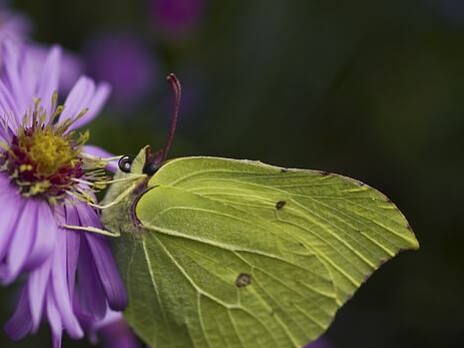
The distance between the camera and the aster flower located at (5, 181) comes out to 13.0 centimeters.
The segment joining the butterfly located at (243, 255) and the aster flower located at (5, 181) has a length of 2.9 centimeters.
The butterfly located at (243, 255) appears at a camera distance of 14.2 centimeters.
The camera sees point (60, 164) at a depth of 13.6 centimeters.
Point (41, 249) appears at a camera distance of 12.3 centimeters.
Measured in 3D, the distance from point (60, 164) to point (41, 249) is 1.6 centimeters.
